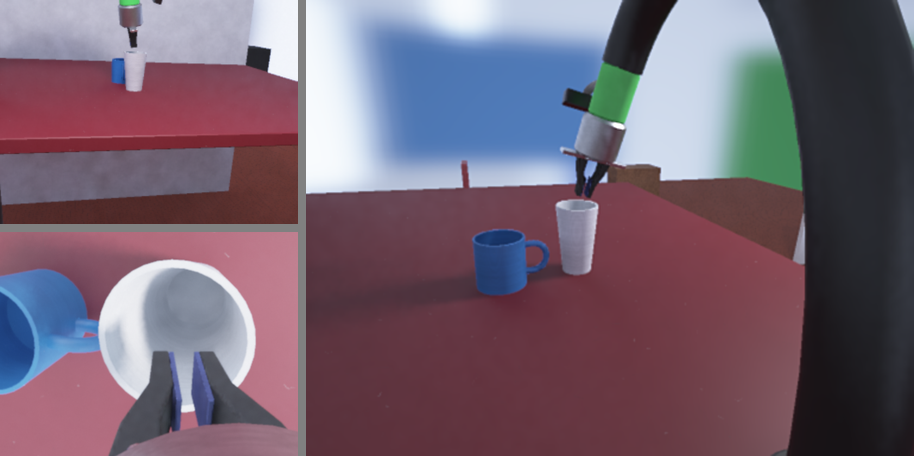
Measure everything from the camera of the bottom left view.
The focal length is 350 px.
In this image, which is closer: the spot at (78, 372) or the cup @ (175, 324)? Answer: Should be the cup @ (175, 324).
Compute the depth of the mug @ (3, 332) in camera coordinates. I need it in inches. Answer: Estimated at 11.4 in.
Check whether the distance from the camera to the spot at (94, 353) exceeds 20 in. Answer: no
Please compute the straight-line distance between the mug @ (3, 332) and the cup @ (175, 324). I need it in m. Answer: Around 0.145 m, point to point.
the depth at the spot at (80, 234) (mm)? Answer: About 266 mm from the camera.
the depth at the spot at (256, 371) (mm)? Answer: The camera is 268 mm from the spot at (256, 371).
